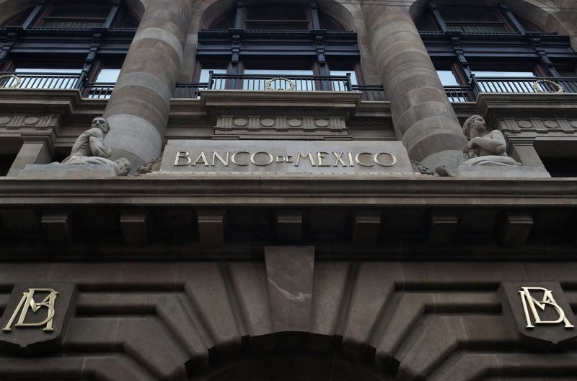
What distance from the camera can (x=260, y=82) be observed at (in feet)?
57.1

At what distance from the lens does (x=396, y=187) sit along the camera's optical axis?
8906 millimetres

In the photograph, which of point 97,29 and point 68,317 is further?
point 97,29

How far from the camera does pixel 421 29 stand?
21953 millimetres

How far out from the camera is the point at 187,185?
8844 mm

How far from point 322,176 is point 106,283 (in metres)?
4.11

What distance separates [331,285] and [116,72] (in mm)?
13045

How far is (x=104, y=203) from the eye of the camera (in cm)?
864

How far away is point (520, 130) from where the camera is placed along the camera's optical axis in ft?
49.8

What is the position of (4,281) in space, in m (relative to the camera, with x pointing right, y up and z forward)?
(-4.77, -1.53, 8.68)

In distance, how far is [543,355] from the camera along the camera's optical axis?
8.00 m

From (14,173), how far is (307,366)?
8.82 m

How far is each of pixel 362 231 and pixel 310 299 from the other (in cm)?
151

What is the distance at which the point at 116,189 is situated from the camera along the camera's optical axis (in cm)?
874

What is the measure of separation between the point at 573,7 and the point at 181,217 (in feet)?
66.6

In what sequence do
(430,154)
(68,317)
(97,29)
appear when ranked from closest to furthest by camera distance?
(68,317) < (430,154) < (97,29)

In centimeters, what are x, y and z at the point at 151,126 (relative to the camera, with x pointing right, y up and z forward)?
(-346, 162, 1308)

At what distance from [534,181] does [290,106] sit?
26.3 feet

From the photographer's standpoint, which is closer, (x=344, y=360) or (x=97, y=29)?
(x=344, y=360)

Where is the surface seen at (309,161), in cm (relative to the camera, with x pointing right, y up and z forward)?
(42, 56, 1011)

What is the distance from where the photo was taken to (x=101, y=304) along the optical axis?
28.0 feet

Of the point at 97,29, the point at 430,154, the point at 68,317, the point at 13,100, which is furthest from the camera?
the point at 97,29

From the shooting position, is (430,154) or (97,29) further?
(97,29)
